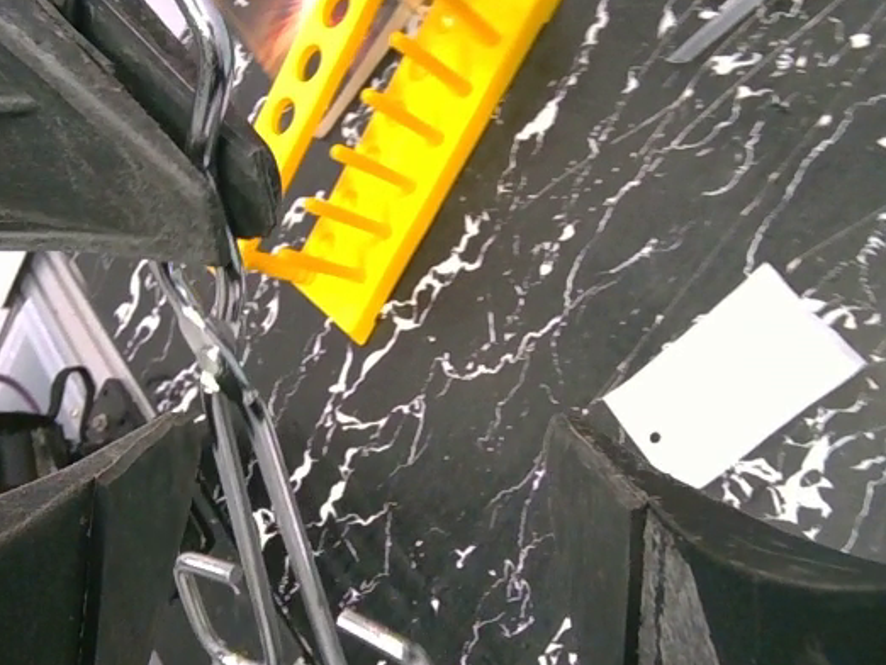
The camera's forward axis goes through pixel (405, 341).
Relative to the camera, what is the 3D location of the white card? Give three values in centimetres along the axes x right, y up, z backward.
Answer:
[15.7, -0.8, -32.4]
